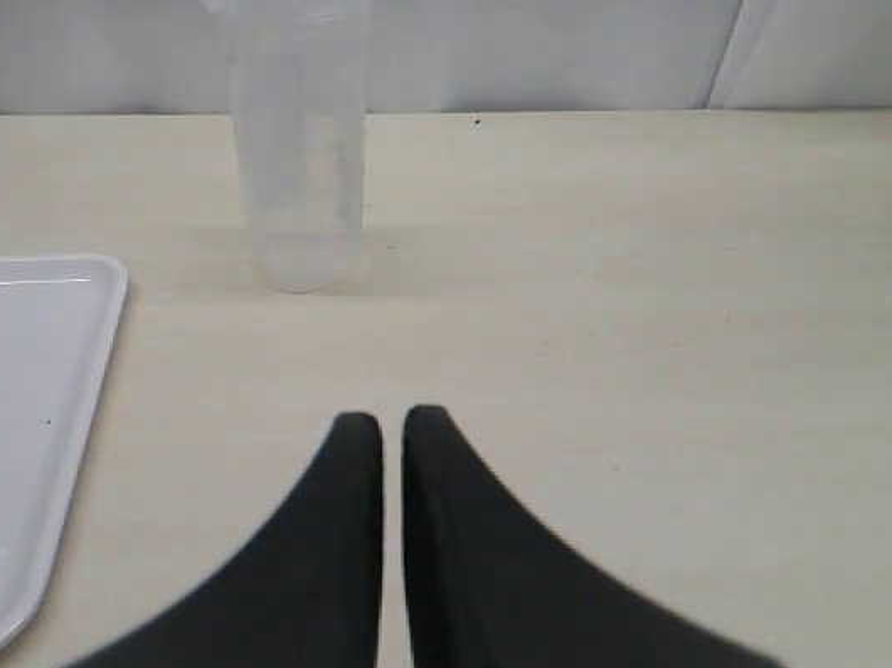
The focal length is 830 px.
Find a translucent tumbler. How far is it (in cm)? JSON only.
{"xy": [300, 140], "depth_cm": 43.9}
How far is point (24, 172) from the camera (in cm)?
63.2
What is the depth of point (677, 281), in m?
0.510
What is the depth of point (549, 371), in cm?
44.0
